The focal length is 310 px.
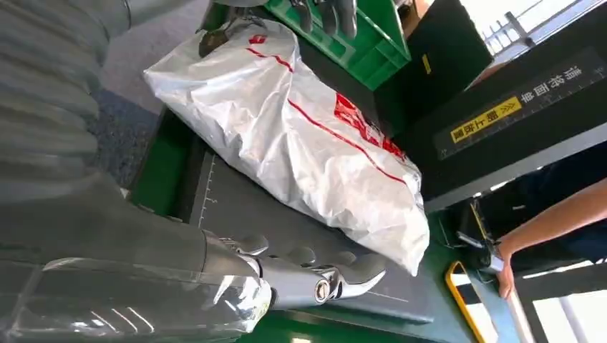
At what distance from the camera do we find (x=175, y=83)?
0.786 ft

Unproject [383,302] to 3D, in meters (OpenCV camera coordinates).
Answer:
(0.096, 0.156, 0.372)

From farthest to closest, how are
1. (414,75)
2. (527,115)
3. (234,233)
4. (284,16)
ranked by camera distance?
(414,75) → (284,16) → (527,115) → (234,233)

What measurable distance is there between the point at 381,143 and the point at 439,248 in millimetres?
340

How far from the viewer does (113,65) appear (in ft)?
3.821

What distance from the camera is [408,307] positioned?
0.403 m

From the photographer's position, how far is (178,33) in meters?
1.468

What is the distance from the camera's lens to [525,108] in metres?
0.390

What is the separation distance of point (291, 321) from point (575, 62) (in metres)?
0.439

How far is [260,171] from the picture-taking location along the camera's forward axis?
0.952 feet

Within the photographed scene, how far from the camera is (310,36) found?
2.079 ft

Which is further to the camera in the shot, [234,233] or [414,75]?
[414,75]

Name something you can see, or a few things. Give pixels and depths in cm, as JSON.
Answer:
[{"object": "parcel", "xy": [308, 136], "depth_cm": 31.5}]

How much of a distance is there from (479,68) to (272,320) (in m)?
0.596

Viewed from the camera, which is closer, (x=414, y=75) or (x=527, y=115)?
(x=527, y=115)

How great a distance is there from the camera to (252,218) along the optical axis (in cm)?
30.1

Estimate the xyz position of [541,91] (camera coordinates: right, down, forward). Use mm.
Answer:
(294, -102, 380)

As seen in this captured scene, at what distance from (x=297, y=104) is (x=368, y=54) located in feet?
1.337
